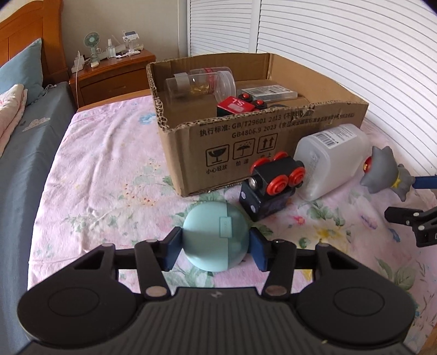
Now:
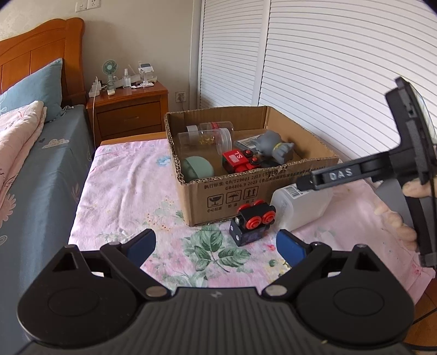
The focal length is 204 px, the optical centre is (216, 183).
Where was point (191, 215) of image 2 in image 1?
[183, 180]
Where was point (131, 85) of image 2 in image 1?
[116, 55]
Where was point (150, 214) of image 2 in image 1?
[128, 185]
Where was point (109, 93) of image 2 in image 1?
[93, 65]
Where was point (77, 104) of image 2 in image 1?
[60, 82]
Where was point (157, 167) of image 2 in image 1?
[139, 126]
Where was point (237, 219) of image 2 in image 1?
[252, 181]
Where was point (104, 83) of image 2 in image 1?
[87, 56]
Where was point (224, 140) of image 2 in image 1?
[226, 84]
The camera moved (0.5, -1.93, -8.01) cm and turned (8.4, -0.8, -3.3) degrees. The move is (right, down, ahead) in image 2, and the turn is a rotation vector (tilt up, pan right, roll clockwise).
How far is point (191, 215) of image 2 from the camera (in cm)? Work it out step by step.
Same point in image 1: (183, 180)
Lens distortion: small
With the camera's turn undone = (183, 180) rotated by (-8.4, 0.8, 3.3) degrees = (185, 208)
Disparity in y = 208 − 215 = -7 px, too small to triangulate
Estimated depth ≈ 24.8 cm
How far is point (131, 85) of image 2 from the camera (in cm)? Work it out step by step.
Same point in image 1: (116, 55)
Lens distortion: too large to triangulate
Estimated depth ≈ 112.2 cm
